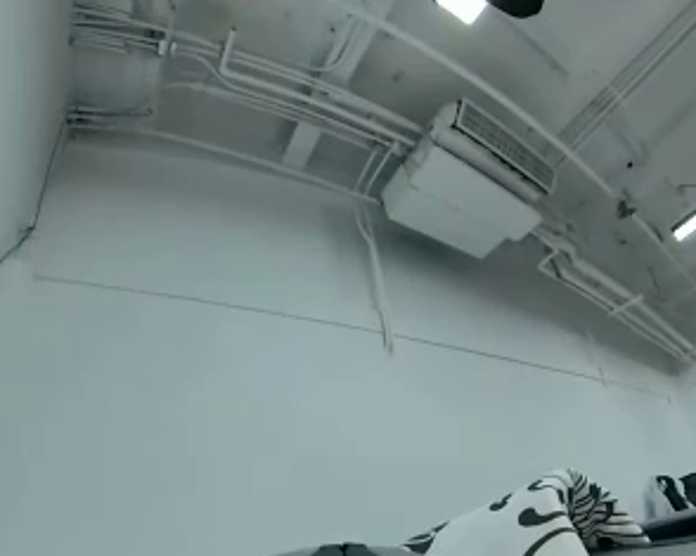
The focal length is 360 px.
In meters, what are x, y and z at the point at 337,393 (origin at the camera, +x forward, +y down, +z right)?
(1.584, 0.530, -0.048)

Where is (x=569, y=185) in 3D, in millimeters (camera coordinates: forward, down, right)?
(3004, -899, 1939)

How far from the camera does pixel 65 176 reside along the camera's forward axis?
1.564m

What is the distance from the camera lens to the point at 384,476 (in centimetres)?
141.1

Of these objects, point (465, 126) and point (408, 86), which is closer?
point (465, 126)

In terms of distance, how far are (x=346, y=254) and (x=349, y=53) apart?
1.137m

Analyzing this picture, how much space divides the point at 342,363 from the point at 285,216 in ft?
3.352

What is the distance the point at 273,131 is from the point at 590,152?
7.828 feet

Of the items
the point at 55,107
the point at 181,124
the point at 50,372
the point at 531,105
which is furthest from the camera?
the point at 531,105

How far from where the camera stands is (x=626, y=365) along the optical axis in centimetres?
362.7

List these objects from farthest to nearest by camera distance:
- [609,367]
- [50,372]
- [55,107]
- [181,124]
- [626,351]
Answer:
[626,351]
[609,367]
[181,124]
[55,107]
[50,372]

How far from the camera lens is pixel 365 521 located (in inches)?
48.02

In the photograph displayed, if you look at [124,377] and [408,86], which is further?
[408,86]

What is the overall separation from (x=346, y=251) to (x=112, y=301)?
4.684 ft

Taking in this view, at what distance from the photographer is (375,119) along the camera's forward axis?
6.699 feet

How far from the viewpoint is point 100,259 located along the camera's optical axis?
139.0cm

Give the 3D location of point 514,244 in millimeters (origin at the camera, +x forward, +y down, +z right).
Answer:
(3128, -340, 1478)

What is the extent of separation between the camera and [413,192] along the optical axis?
204.1 cm

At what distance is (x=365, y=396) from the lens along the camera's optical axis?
1.663 metres

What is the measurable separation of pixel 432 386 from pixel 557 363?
183.7 centimetres

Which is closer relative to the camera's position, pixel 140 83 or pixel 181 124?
pixel 140 83

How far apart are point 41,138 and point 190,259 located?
39.26 inches

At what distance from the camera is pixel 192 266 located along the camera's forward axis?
1.630 m
